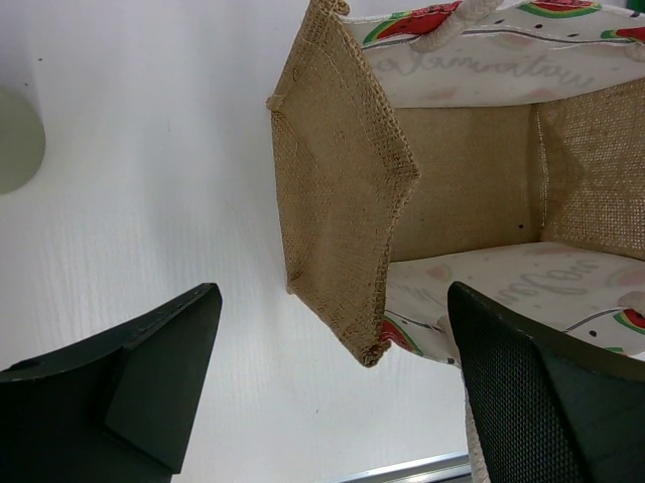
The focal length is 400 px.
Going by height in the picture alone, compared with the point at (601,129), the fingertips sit lower.
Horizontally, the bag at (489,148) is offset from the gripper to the right.
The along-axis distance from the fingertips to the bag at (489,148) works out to 176 millimetres.
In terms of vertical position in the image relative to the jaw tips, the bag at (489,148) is further up.
